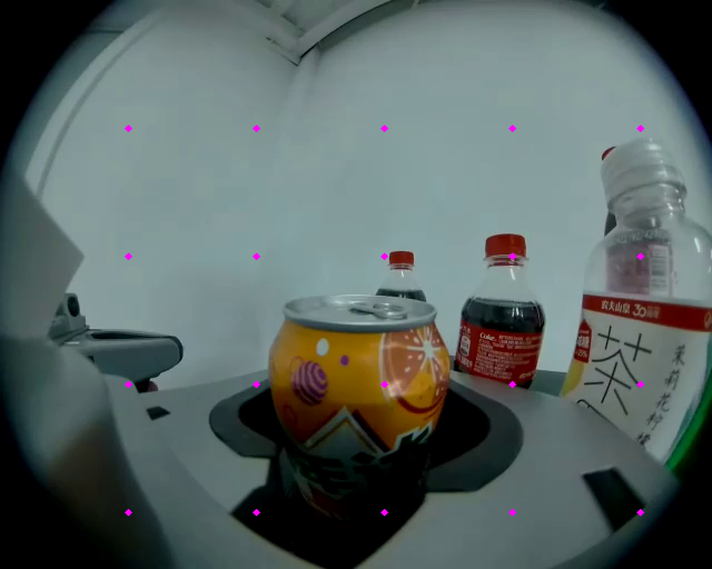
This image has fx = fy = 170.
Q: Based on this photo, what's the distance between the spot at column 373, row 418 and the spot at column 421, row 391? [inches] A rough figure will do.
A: 1 inch.
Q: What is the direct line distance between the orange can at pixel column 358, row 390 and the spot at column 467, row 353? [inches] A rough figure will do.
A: 3 inches.
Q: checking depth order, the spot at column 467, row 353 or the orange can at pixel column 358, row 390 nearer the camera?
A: The orange can at pixel column 358, row 390.
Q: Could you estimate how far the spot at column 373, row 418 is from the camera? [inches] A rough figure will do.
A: 2 inches.
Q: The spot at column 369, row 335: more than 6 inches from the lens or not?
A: No.
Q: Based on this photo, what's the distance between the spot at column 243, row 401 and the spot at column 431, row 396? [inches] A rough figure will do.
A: 3 inches.
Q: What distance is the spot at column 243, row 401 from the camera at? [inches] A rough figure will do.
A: 2 inches.
